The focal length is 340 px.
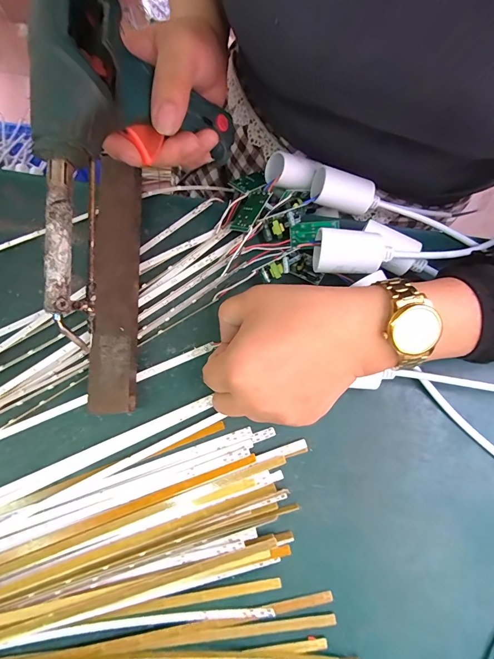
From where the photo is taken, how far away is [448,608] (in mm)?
223

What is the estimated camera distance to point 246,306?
21.8cm

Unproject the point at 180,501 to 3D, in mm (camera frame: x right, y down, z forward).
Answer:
(-46, 120, 235)

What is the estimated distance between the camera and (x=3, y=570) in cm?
22.7

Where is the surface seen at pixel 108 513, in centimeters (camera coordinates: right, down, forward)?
(-9.7, 12.8, 23.5)

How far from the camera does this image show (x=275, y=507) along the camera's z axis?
23.3cm

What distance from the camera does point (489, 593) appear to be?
225 mm

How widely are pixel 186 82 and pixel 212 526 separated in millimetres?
290

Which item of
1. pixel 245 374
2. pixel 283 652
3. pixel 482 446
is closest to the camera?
pixel 245 374

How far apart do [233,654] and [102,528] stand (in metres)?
0.118

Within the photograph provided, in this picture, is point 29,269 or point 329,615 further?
point 29,269

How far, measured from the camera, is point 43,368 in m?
0.258

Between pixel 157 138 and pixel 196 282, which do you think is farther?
pixel 196 282

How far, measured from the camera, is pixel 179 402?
0.254m

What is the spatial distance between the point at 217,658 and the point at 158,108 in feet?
1.150

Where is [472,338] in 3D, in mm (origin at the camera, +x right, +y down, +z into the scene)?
(130, 5, 194)

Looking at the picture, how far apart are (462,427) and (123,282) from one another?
0.901 ft

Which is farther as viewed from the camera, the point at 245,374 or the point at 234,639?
the point at 234,639

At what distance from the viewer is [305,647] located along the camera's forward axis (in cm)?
21.9

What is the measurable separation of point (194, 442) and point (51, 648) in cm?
15.5

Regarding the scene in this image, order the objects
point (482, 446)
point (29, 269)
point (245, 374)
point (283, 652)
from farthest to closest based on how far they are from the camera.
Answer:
point (29, 269)
point (482, 446)
point (283, 652)
point (245, 374)

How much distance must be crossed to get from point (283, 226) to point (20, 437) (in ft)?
0.848

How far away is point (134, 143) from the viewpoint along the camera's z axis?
0.219m
